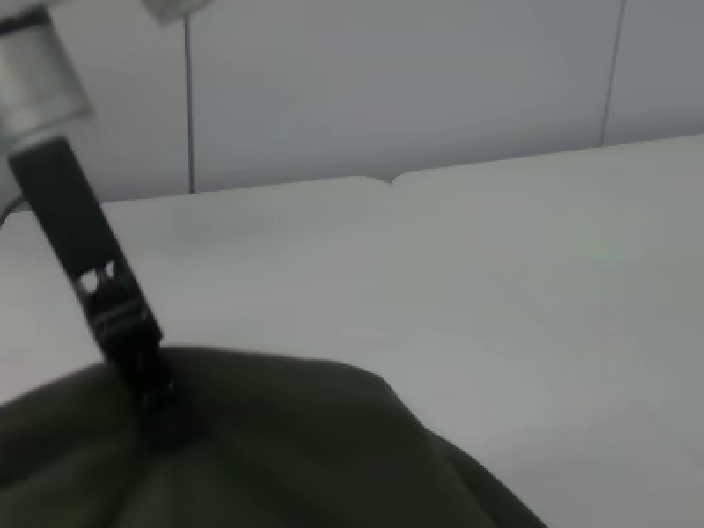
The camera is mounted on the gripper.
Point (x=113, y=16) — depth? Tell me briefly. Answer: Depth: 0.755 meters.
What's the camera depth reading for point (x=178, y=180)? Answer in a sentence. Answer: The camera is 0.830 meters from point (x=178, y=180).
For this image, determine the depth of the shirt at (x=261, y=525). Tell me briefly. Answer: Approximately 0.449 meters.
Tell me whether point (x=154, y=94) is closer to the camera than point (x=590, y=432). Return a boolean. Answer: False
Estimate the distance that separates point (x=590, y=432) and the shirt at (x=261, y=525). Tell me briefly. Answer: ~0.195 meters
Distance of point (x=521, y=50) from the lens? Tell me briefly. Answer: Estimated at 0.884 meters.
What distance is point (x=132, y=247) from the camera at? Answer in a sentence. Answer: Point (x=132, y=247) sits about 0.733 meters away.
